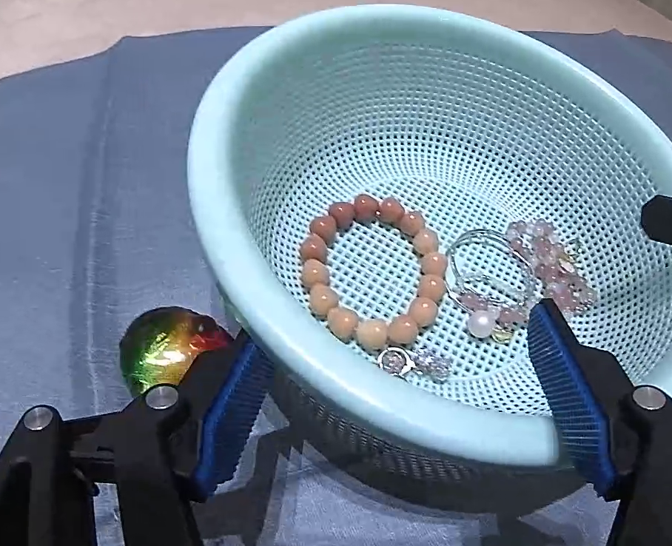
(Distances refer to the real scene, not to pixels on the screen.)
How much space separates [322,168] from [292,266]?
5.2 cm

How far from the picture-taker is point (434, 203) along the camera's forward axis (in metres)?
0.223

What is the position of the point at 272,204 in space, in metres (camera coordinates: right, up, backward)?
(-0.027, 0.028, -0.188)

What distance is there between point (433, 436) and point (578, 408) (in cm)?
3.0

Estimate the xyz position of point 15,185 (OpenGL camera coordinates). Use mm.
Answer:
(-185, 39, -210)

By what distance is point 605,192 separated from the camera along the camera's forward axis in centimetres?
19.5

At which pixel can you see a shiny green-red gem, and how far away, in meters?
(160, 349), 0.150 meters

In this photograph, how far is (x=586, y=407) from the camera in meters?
0.075

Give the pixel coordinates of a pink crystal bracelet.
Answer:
(551, 262)

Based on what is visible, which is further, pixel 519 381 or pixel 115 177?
pixel 115 177

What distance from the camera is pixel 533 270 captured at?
0.205 m

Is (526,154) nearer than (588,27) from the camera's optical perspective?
Yes

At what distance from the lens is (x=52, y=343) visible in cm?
16.6

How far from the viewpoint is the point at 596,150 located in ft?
0.647

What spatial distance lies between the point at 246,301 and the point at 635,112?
199mm

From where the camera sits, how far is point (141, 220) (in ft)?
0.673

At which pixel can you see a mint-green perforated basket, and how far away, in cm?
(227, 123), 13.7 cm

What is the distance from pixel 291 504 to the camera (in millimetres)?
147

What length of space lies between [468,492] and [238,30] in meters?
0.332

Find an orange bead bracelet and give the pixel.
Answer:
(320,282)
